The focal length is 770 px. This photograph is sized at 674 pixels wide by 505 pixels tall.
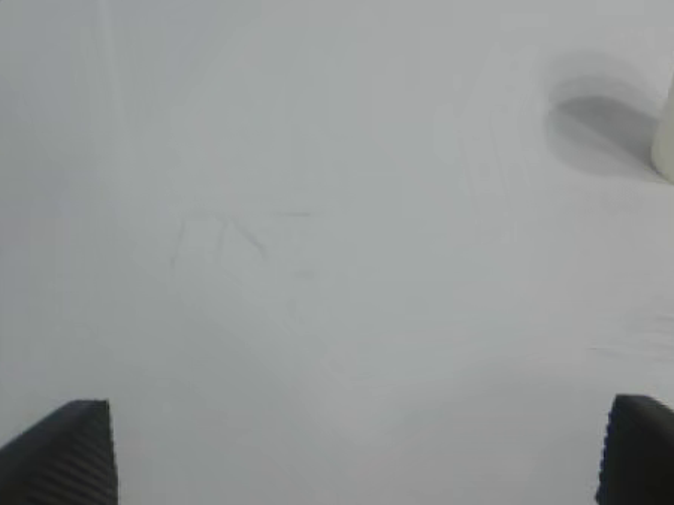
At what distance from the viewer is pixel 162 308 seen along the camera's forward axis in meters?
0.449

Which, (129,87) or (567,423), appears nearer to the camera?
(567,423)

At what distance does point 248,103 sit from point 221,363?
0.703 ft

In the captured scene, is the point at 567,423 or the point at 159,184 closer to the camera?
the point at 567,423

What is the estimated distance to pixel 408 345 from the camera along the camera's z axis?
1.412ft

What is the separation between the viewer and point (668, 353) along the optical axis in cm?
42.4

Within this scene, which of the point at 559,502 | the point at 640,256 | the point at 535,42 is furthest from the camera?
the point at 535,42

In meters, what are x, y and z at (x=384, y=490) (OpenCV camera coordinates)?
(0.024, 0.118, 0.379)

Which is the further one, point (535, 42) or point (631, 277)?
point (535, 42)

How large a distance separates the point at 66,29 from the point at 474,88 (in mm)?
318

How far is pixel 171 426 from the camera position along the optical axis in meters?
0.403

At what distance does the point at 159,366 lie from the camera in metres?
0.425

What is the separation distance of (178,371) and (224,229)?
10.3 centimetres

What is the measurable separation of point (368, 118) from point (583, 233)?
171 mm

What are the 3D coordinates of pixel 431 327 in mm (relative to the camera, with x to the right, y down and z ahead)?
(54, 43, 437)

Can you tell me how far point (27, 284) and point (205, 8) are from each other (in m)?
0.284

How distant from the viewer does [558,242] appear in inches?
18.72

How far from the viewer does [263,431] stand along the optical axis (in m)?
0.400

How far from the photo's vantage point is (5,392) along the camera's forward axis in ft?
1.368

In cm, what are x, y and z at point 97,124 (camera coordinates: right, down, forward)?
(-16.5, -8.8, 54.6)

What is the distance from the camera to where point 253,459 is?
391 millimetres

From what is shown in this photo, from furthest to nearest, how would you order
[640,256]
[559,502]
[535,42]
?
[535,42], [640,256], [559,502]
